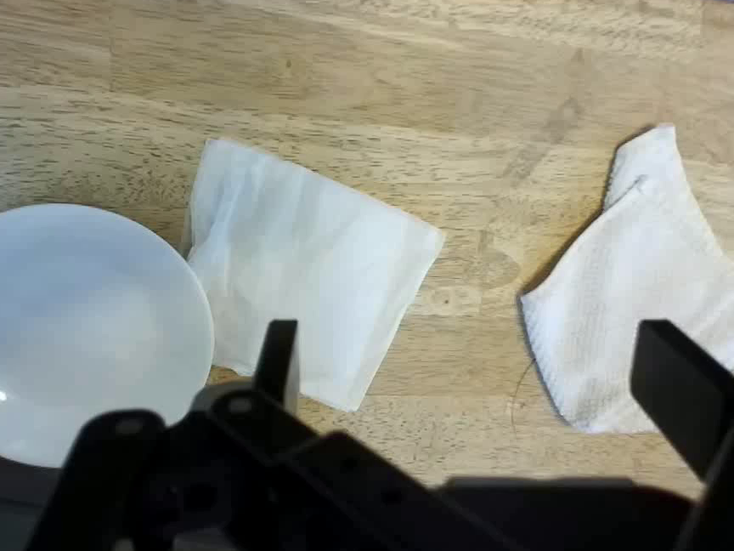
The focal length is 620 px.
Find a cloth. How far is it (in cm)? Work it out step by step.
Location: (646, 269)
Endpoints: (534, 354), (713, 237)
Apparent span = √((713 - 534)² + (354 - 237)²) = 214 px
Physical span ≈ 16.5 cm
Depth = focal length × physical span / apparent span = 620 × 16.5 / 214 = 47.8 cm
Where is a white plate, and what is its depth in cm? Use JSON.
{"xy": [58, 329], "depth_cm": 38.7}
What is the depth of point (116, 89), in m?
0.364
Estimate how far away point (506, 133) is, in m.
0.421
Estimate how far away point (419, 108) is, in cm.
40.4
